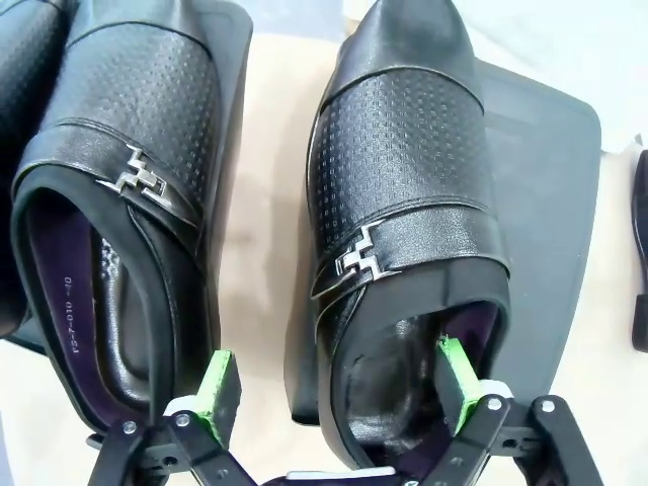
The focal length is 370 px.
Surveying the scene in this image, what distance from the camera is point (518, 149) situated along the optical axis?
0.698 ft

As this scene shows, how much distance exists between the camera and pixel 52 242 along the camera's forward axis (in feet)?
0.442

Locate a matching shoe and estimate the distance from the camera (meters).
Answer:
(116,203), 0.115 meters

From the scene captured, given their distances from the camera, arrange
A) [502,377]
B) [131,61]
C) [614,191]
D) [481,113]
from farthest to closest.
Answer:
[614,191], [502,377], [481,113], [131,61]

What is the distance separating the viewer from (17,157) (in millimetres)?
143

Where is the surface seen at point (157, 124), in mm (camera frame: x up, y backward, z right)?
(51, -137, -70)

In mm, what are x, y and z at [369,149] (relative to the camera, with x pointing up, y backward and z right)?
(42, -156, 20)

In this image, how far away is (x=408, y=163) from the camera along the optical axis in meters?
0.149

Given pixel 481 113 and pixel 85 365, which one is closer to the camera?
pixel 85 365

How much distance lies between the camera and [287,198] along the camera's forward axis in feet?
0.976

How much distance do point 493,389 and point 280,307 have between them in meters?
0.211

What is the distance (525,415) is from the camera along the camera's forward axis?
85mm

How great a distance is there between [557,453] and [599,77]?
1.680 ft

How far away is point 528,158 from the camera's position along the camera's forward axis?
214 mm

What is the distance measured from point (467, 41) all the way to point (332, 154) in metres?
0.113

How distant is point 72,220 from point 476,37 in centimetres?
40.9

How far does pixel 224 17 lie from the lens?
0.181 meters

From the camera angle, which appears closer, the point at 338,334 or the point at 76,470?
the point at 338,334
